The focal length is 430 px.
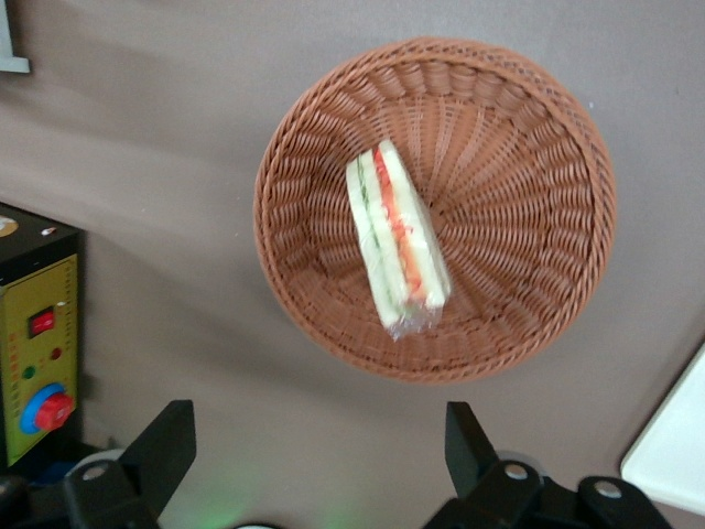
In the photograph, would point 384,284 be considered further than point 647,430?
No

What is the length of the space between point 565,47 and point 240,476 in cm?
60.7

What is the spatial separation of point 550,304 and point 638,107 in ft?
0.569

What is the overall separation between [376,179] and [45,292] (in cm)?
35.9

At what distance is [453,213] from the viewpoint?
0.379 m

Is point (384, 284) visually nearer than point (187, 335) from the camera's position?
Yes

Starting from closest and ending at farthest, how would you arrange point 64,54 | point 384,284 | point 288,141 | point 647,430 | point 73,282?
point 384,284 < point 288,141 < point 64,54 < point 647,430 < point 73,282

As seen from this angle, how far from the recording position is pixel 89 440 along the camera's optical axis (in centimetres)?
59.9

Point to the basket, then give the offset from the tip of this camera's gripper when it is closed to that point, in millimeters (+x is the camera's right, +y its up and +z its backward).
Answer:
(530,143), offset (157, 157, -189)

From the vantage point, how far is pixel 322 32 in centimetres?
35.8

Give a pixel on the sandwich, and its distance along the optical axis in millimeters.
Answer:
(396, 237), 317 millimeters

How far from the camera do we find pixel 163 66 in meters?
0.389

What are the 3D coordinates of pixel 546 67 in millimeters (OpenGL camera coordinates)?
(154, 163, -341)

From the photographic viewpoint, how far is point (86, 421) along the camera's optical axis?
585 mm

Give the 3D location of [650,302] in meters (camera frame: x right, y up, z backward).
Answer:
(0.277, -0.030, -0.399)

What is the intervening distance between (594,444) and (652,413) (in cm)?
6.8

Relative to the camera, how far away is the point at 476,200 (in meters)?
0.371

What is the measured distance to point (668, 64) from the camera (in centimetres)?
32.8

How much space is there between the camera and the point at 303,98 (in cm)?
32.9
